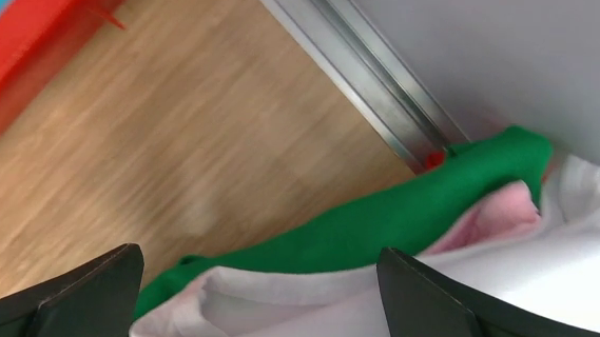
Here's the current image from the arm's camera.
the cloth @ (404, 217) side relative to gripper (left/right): right
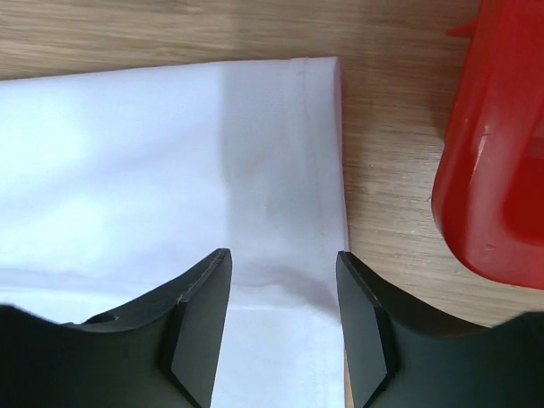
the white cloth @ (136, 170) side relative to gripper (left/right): left
